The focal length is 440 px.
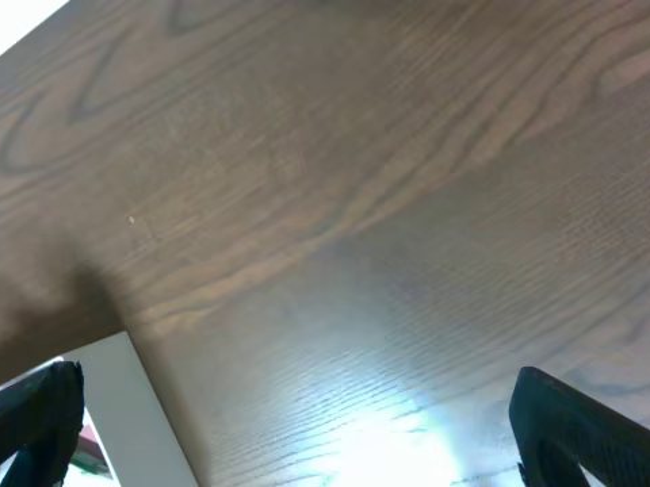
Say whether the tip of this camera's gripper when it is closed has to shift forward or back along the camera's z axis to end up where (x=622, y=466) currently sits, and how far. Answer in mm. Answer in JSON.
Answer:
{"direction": "back", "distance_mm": 28}

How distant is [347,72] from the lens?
0.39 m

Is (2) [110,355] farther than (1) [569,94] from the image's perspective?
Yes

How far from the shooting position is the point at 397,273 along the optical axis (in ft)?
1.26

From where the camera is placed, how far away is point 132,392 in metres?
0.39

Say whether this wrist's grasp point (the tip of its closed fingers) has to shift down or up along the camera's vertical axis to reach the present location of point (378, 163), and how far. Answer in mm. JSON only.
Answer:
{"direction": "up", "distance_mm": 104}

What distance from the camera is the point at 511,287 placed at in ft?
1.22

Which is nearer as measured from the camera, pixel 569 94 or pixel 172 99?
pixel 569 94

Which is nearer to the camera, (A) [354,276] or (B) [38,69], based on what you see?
(A) [354,276]

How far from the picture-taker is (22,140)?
441 mm

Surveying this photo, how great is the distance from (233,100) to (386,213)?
0.17 metres

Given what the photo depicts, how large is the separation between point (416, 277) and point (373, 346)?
7.1cm

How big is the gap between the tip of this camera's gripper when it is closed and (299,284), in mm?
304

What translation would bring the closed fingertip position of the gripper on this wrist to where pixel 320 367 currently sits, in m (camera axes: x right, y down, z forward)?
(0.002, 0.077, 0.303)

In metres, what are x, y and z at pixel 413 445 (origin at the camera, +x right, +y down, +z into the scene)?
(0.076, 0.176, 0.387)

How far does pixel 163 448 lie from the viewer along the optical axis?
398 mm

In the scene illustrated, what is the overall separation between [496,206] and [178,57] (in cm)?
32.0

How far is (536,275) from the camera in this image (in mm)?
368

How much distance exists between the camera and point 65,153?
43.3 cm

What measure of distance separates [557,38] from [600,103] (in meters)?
0.06

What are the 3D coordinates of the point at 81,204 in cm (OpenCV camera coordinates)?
(-24.9, -4.0, 43.2)

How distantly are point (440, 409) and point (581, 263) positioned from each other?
0.17 metres

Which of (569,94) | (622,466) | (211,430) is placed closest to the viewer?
(622,466)

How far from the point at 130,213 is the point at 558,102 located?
392 mm

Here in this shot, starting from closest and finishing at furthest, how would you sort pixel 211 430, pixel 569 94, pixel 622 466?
pixel 622 466 < pixel 569 94 < pixel 211 430

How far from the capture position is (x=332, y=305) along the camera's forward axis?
394mm

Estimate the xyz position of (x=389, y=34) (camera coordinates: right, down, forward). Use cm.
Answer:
(5.5, -18.0, 38.0)
